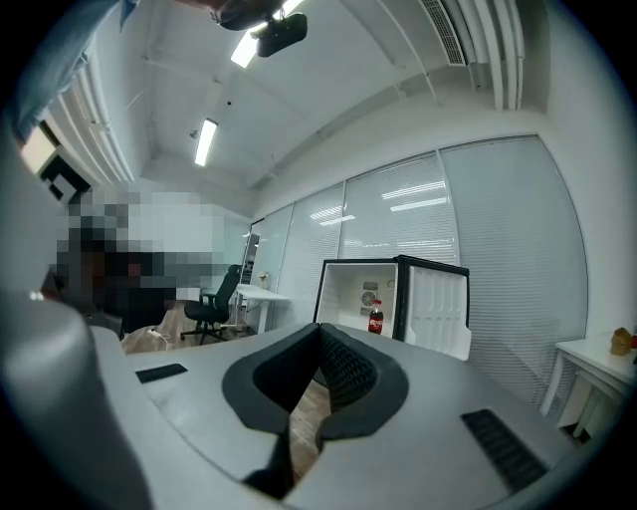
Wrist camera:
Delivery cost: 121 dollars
What distance is there between the bottle at (x=376, y=317) and the surface at (x=412, y=173)?
Answer: 1.35 metres
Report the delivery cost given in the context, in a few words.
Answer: 121 dollars
How far apart, point to point, are the surface at (x=345, y=146) and the surface at (x=221, y=256)?
Answer: 3.57 metres
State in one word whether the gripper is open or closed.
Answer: Open
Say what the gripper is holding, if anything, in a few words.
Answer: Nothing at all
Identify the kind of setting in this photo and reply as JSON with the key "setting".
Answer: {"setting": "office"}
The surface at (x=199, y=178) is how far from the camera?
Answer: 2.91 metres
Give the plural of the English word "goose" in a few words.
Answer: The plural is "geese"
